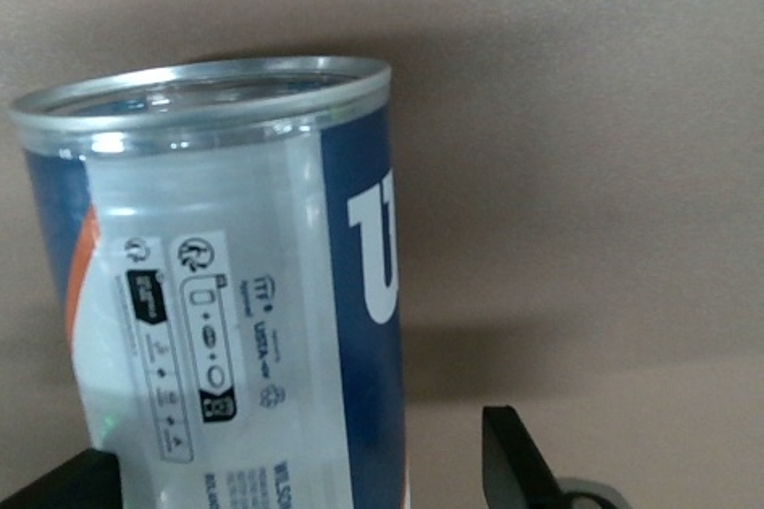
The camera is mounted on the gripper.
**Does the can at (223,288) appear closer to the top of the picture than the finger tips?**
yes

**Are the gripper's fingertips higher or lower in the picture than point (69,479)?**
higher

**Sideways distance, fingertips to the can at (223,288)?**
left: 1.0 cm

